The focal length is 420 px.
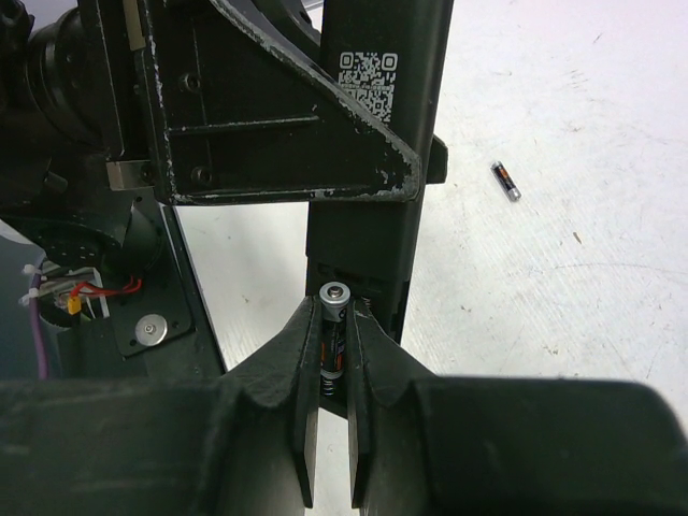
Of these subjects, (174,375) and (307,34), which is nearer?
(307,34)

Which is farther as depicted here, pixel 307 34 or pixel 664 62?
pixel 664 62

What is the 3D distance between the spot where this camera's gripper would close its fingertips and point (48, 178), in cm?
23.1

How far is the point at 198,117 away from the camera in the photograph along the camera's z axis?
14.0 cm

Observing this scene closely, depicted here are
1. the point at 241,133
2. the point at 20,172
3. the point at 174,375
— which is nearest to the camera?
the point at 241,133

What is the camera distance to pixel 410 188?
118mm

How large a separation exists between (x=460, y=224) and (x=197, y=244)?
0.258 meters

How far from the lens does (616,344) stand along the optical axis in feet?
1.184

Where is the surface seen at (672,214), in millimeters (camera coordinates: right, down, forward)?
(317, -40, 401)

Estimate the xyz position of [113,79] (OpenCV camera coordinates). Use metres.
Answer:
(-0.073, -0.057, 0.135)

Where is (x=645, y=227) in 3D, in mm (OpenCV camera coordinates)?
(288, -28, 397)

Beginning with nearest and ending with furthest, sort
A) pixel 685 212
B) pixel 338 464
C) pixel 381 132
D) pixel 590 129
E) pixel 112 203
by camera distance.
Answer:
pixel 381 132 → pixel 112 203 → pixel 338 464 → pixel 685 212 → pixel 590 129

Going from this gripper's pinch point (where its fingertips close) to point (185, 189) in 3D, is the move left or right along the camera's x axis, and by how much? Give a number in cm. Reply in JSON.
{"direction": "left", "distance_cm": 4.9}

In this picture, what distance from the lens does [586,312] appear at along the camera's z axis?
1.221 ft

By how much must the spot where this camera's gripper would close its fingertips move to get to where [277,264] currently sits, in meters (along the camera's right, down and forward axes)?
(-0.058, -0.011, 0.255)

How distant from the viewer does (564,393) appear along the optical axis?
0.033m

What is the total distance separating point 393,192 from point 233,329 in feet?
0.981

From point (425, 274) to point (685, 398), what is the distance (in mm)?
233

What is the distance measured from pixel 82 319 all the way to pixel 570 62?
22.70 inches

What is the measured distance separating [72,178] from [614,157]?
0.482 m

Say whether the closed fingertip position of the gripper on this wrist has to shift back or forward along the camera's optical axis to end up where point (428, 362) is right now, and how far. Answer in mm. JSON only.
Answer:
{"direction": "forward", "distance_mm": 214}

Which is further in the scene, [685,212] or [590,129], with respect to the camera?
[590,129]

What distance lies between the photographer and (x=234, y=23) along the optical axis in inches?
4.74

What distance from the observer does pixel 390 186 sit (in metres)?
0.120

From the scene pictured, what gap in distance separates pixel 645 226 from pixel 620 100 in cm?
14.9

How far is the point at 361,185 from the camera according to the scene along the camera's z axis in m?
0.124

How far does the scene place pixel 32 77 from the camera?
0.172m
